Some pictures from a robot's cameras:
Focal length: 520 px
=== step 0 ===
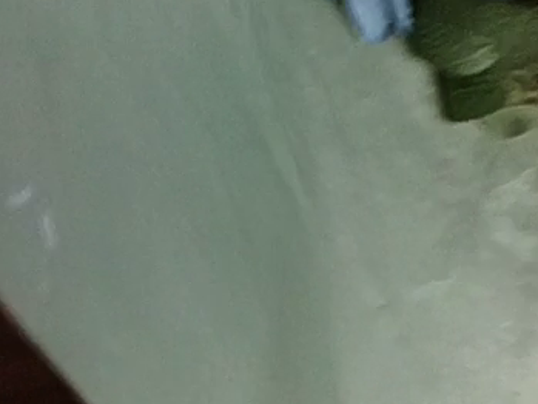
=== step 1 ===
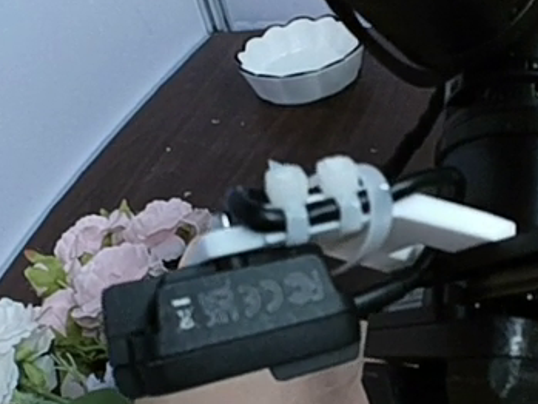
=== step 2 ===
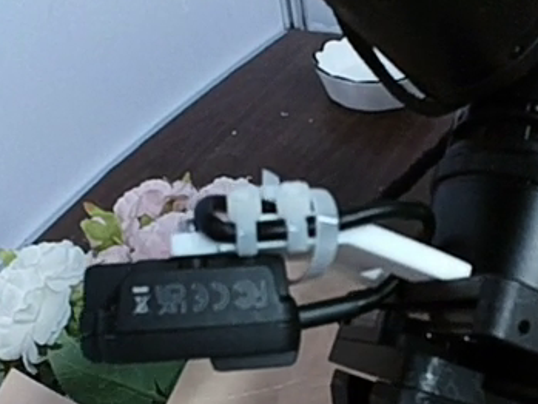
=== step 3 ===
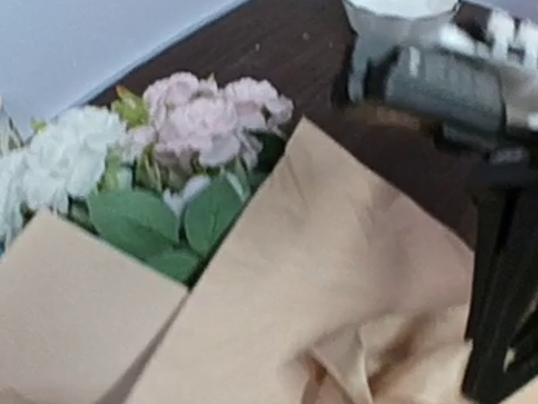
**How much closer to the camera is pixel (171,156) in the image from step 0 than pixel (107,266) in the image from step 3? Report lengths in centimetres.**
9.7 centimeters

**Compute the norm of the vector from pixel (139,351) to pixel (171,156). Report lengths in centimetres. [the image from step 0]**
About 5.5 centimeters

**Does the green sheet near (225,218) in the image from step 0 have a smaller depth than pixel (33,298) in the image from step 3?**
Yes

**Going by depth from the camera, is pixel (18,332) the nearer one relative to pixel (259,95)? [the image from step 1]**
Yes

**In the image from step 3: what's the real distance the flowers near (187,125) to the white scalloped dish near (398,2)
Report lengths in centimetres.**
About 38.0 centimeters

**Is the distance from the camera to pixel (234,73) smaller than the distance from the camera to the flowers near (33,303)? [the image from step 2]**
No

